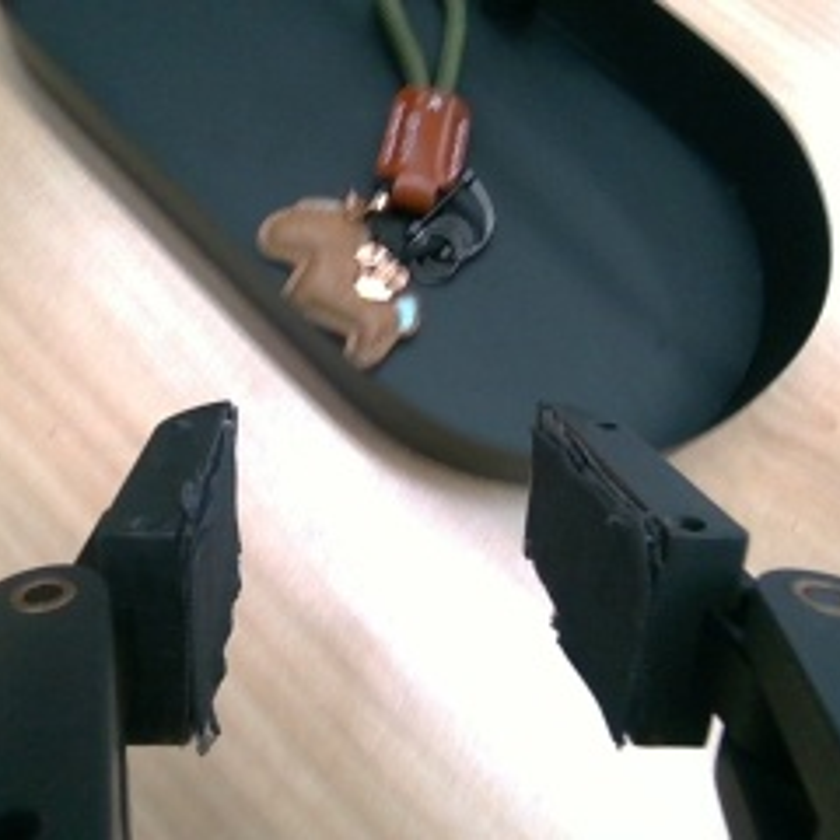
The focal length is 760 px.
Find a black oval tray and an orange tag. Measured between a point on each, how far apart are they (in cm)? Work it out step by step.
Black oval tray: pixel (635, 306), depth ≈ 23.1 cm
Orange tag: pixel (421, 152), depth ≈ 23.8 cm
Offset in the image plane ≈ 8.1 cm
Depth offset = 23.8 - 23.1 = 0.7 cm
Straight-line distance = √(offset in the image plane² + depth offset²) = √(8.1² + 0.7²) = 8.1 cm
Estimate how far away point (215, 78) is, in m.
0.254
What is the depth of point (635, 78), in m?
0.255
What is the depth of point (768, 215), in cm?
23.3
